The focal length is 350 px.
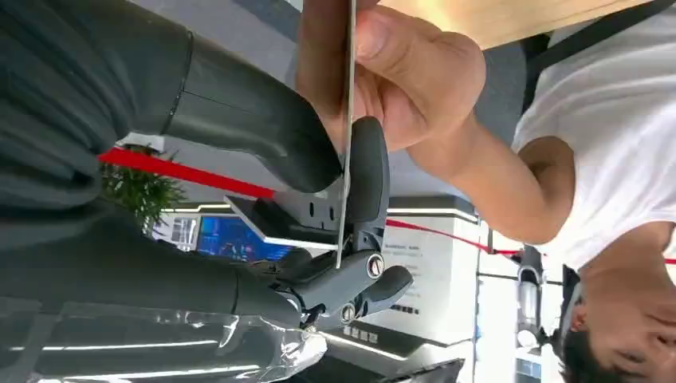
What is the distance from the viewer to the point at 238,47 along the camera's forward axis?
1754 millimetres

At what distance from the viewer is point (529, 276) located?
5.041 feet

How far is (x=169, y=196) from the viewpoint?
2.486 m

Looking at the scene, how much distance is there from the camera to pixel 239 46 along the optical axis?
1743 millimetres

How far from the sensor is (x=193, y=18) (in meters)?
1.555

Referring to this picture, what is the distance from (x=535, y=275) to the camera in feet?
5.008

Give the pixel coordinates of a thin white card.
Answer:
[347,159]
